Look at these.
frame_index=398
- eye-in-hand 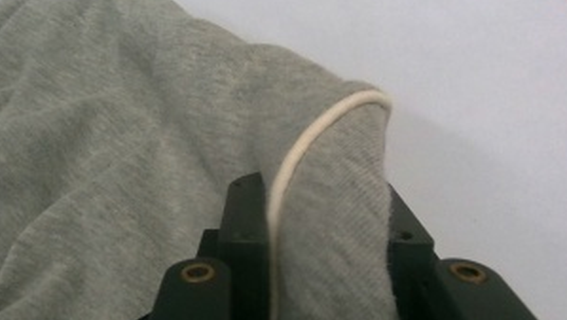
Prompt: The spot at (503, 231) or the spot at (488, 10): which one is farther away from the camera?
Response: the spot at (488, 10)

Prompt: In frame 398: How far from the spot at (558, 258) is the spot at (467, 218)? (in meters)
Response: 0.034 m

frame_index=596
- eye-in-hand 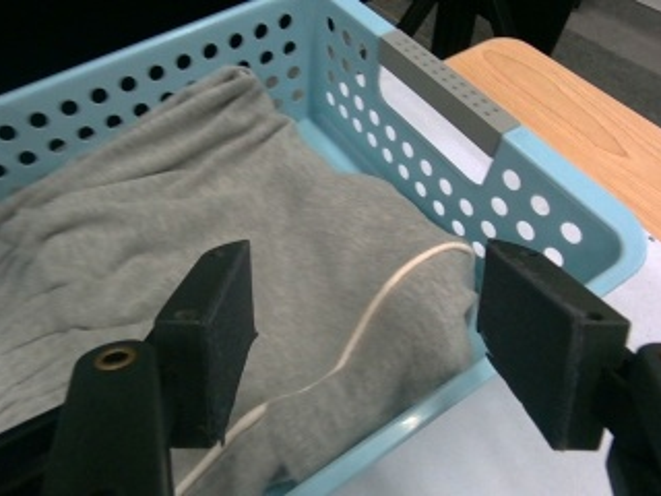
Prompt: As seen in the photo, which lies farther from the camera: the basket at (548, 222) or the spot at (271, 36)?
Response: the spot at (271, 36)

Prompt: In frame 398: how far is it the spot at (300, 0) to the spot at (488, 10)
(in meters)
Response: 0.092 m

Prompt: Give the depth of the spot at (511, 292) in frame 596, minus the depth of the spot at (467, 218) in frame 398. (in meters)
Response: -0.073 m

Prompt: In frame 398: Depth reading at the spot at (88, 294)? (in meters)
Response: 0.113 m

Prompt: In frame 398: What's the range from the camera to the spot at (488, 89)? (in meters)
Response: 0.186 m

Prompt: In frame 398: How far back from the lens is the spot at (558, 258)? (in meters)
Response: 0.153 m

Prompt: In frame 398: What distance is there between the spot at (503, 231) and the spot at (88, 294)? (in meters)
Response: 0.148 m

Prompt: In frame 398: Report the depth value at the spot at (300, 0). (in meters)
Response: 0.221 m

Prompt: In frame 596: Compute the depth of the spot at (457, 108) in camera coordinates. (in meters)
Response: 0.183 m

